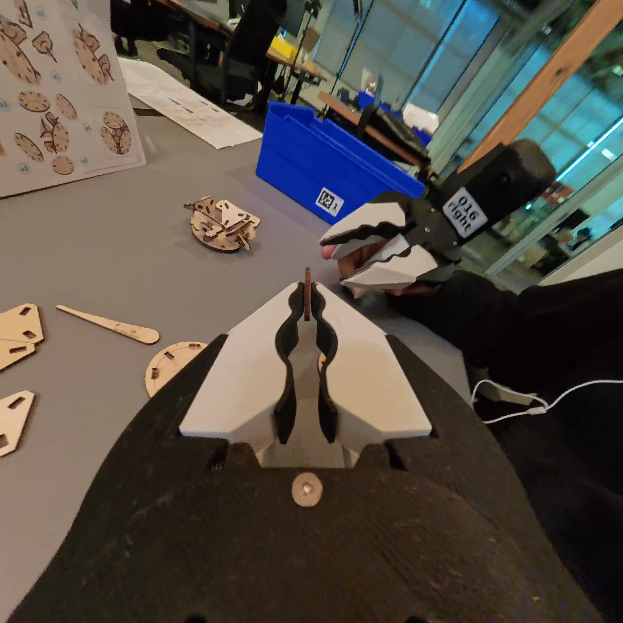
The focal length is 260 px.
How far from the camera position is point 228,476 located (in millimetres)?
52

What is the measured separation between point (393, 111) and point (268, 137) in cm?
226.9

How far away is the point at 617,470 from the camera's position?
19.3 cm

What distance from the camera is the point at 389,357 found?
0.09 m

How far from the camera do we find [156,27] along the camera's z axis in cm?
184.3

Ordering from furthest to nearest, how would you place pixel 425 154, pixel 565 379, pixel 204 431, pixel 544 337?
pixel 425 154, pixel 544 337, pixel 565 379, pixel 204 431

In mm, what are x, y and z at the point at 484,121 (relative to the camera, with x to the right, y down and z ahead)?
(3038, -3323, 4579)

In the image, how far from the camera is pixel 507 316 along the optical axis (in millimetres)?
361

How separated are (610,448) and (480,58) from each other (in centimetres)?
731.8

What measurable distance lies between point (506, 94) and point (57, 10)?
250.51 inches

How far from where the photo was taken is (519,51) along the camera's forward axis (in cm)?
412.2

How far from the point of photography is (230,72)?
1.75m

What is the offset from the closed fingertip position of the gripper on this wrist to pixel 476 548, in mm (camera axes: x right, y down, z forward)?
(27, 54, -109)

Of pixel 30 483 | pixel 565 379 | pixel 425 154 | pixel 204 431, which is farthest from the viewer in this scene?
pixel 425 154

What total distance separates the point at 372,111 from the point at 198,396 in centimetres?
167.4

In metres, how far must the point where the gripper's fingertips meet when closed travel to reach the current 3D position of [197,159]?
0.35

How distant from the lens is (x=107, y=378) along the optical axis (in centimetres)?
15.3

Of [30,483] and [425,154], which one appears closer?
[30,483]

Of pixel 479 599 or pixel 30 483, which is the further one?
pixel 30 483

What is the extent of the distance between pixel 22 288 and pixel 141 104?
0.41 metres

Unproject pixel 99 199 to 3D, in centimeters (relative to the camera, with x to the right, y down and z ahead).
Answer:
(-19.6, -10.4, 24.2)

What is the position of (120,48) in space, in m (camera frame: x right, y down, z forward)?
(-1.490, -2.049, 2.036)

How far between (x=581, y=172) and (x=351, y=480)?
6397 millimetres

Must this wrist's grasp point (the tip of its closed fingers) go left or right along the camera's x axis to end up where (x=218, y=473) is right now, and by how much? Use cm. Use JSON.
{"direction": "left", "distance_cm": 1.9}

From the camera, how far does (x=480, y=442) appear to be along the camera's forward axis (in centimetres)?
6.2

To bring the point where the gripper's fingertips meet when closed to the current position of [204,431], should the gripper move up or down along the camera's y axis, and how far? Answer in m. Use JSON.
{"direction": "down", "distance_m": 0.044}

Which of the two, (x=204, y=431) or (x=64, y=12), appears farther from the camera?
(x=64, y=12)
